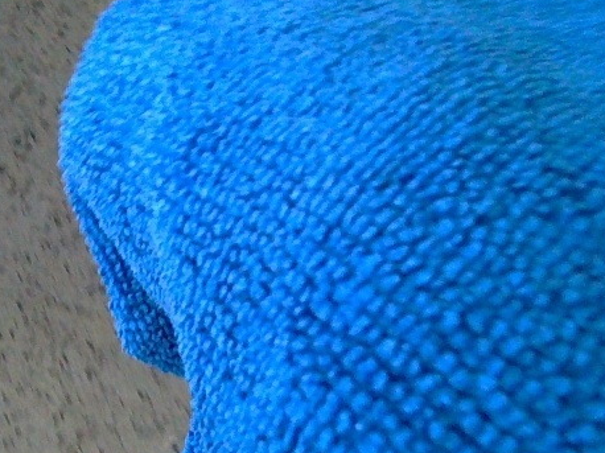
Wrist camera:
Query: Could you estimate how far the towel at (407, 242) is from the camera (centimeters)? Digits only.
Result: 5.6
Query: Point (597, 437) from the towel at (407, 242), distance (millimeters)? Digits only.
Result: 24
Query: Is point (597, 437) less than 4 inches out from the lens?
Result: yes
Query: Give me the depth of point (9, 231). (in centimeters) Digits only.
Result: 15.4
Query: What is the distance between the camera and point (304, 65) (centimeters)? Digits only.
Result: 6.6
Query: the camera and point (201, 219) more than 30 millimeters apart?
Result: yes
